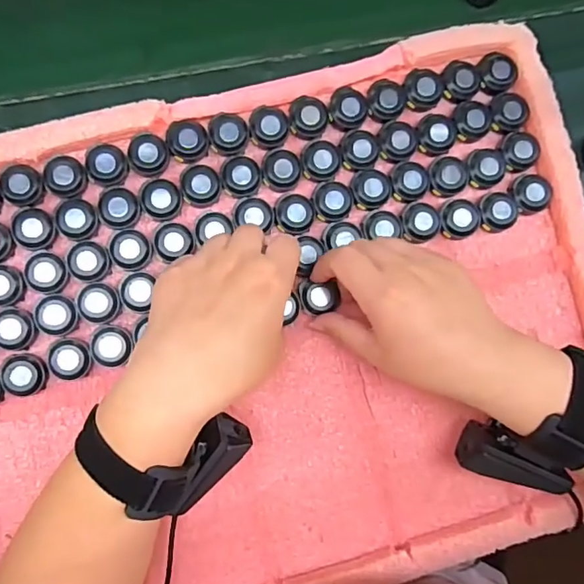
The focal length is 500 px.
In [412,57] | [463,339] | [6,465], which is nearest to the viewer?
[463,339]

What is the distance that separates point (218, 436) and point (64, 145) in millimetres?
231

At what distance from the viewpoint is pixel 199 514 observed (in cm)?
35.6

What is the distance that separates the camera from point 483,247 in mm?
404

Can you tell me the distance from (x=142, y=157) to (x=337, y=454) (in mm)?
259

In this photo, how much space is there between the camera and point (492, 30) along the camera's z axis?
16.23 inches

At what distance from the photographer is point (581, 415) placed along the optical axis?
0.981ft

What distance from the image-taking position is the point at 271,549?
14.18 inches

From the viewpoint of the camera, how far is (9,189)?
1.118ft

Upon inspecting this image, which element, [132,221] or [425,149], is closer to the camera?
[132,221]

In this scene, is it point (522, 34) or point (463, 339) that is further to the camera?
point (522, 34)

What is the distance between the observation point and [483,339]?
12.17 inches

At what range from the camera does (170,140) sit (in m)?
0.363

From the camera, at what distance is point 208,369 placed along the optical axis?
0.257 meters

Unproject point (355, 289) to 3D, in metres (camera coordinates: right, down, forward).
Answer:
(0.039, -0.001, 0.318)

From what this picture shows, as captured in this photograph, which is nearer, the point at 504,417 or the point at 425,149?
the point at 504,417

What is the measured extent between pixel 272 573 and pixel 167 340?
8.26 inches

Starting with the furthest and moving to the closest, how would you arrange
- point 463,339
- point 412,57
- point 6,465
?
1. point 412,57
2. point 6,465
3. point 463,339

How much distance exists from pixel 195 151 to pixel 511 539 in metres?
0.365

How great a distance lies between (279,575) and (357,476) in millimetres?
90

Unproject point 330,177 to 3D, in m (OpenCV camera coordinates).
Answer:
(0.028, -0.086, 0.384)

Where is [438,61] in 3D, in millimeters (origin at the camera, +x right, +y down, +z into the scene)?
(112, -177, 406)

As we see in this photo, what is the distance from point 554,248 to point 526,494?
0.190m
